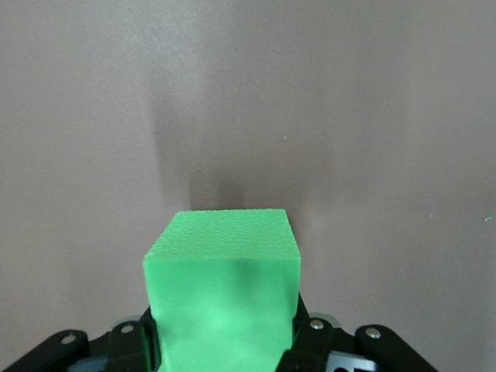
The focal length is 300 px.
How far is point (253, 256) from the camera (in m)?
0.11
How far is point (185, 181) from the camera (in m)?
0.18
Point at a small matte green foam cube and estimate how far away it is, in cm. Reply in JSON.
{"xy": [222, 267], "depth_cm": 10.6}
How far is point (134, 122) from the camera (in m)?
0.18
